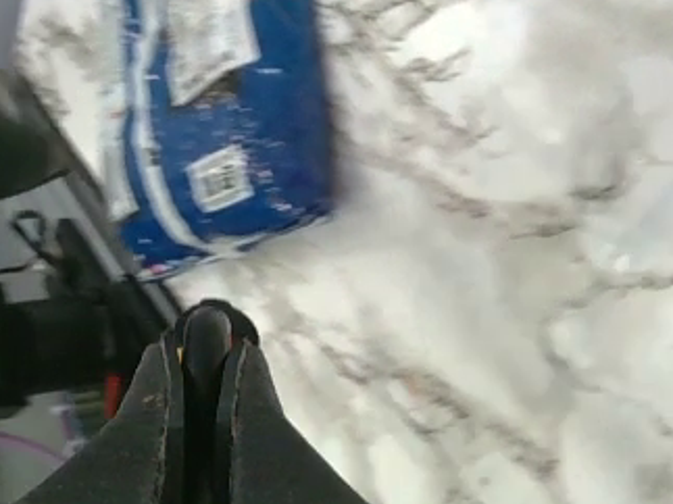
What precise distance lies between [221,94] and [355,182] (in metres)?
0.07

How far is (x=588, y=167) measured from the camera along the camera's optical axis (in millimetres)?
280

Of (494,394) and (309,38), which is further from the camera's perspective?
(309,38)

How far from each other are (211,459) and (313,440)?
313 mm

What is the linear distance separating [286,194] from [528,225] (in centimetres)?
9.8

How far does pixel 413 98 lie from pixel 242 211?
8.6cm

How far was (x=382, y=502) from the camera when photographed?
0.37m

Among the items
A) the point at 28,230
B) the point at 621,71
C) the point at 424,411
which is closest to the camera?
the point at 621,71

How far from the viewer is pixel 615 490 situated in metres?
0.28

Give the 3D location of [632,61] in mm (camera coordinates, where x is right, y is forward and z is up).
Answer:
(92, 266, 60)

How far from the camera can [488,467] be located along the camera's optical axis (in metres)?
0.32

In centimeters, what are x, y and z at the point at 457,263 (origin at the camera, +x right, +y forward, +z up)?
(4.6, 32.4, -0.4)

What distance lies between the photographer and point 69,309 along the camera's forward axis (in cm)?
52.2

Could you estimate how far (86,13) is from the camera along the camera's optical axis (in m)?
0.55

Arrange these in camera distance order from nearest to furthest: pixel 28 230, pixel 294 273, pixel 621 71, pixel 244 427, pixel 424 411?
pixel 244 427
pixel 621 71
pixel 424 411
pixel 294 273
pixel 28 230

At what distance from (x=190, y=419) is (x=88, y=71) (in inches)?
19.42

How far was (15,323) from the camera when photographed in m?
0.49

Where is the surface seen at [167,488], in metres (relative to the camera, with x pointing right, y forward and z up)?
(-0.017, 0.083, -0.024)

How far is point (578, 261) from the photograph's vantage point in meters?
0.29

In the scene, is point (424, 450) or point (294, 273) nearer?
point (424, 450)

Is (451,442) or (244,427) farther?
(451,442)

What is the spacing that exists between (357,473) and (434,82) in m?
0.18

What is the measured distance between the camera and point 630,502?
27.8 centimetres
